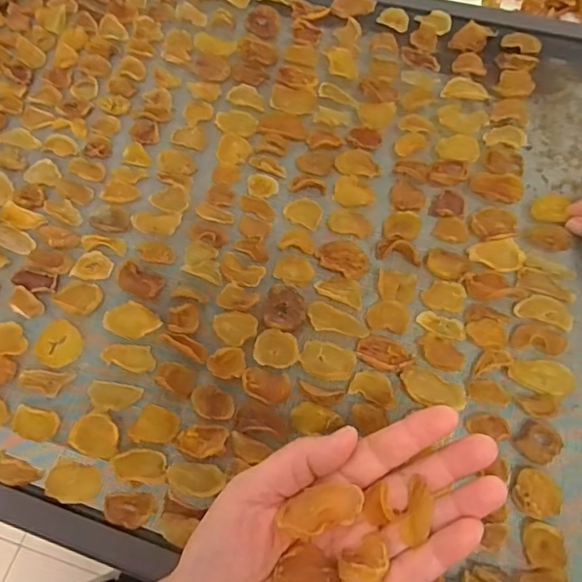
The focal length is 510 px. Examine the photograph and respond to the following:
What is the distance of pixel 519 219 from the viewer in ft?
1.232

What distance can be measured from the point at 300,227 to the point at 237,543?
223 millimetres

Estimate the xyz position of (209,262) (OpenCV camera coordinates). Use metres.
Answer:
(-0.059, -0.021, 0.368)

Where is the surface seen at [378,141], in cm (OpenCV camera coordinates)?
(7.0, -11.9, 40.5)

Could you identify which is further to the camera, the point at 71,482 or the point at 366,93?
the point at 366,93

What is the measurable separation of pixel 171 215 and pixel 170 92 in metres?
0.126

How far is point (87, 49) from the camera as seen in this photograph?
0.458 meters

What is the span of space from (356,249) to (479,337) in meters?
0.103

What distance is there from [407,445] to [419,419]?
0.047 ft

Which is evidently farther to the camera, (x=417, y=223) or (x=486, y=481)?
(x=417, y=223)

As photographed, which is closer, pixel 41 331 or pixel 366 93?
pixel 41 331

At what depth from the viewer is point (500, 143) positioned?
15.51 inches

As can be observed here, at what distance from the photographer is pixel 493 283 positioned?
35.6 centimetres

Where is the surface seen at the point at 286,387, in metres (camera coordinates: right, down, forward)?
(-0.003, 0.060, 0.317)

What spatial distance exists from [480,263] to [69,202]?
0.311 meters

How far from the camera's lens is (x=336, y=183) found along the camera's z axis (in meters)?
0.392

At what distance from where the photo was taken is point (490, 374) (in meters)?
0.335

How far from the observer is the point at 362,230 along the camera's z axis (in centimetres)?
37.7

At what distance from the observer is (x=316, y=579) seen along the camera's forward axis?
227 mm

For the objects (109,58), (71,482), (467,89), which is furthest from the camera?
(109,58)

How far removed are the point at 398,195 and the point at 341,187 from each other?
0.043m

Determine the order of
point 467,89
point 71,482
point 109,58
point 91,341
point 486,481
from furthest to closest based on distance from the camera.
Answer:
point 109,58, point 467,89, point 91,341, point 71,482, point 486,481

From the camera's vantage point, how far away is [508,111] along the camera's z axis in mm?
400
